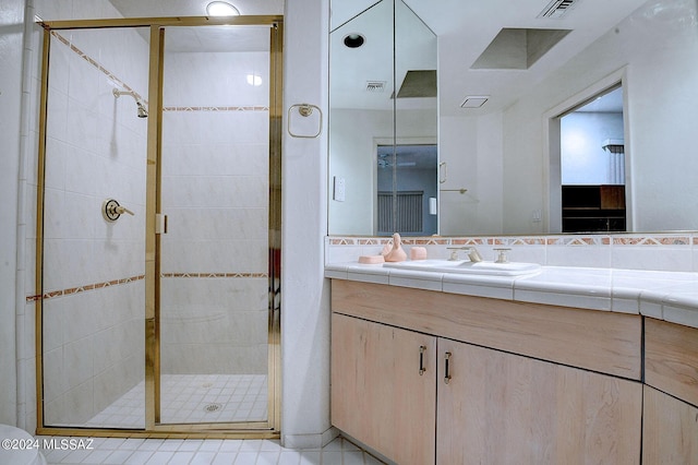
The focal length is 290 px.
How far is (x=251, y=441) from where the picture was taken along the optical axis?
4.37ft

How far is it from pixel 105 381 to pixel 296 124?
166cm

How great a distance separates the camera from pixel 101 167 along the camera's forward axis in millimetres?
1547

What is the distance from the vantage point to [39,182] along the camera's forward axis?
4.57 ft

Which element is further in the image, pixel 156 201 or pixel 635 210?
pixel 156 201

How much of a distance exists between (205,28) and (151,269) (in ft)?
4.21

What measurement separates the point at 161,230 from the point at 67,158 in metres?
0.58

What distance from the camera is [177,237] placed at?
63.4 inches

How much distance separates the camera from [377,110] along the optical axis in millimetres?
1634

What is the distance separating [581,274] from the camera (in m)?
0.98

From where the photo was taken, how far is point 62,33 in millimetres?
1438

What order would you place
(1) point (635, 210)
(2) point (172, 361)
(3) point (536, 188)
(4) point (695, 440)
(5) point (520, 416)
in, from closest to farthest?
(4) point (695, 440), (5) point (520, 416), (1) point (635, 210), (3) point (536, 188), (2) point (172, 361)

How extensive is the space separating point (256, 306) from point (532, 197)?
1.51m

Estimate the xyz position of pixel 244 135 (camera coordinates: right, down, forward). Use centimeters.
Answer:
(-64, -59, 179)

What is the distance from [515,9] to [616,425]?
1.58 m

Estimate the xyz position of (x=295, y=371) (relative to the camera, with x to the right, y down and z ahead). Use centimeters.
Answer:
(-24, 61, 127)

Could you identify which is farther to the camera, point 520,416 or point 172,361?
point 172,361

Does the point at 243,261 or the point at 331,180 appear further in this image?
the point at 243,261

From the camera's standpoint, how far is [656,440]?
595 mm

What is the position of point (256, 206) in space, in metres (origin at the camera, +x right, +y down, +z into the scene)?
(-0.53, -0.15, 1.66)

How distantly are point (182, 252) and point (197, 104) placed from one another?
0.89 m

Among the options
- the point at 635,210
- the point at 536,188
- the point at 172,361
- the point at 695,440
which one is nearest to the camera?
the point at 695,440

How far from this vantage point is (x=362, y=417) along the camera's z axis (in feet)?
3.78
